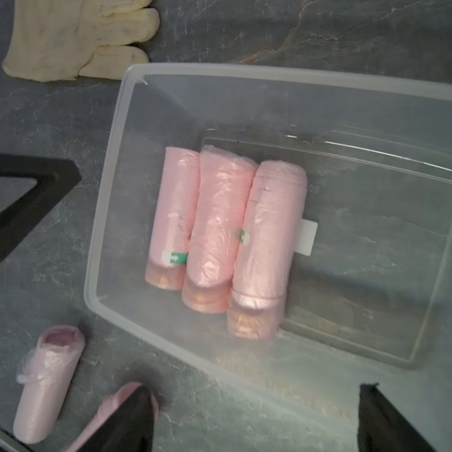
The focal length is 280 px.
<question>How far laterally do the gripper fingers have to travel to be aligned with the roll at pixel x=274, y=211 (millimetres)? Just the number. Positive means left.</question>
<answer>-16</answer>
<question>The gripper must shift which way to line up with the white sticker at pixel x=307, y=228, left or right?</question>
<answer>right</answer>
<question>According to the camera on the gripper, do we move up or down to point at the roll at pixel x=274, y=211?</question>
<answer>up</answer>
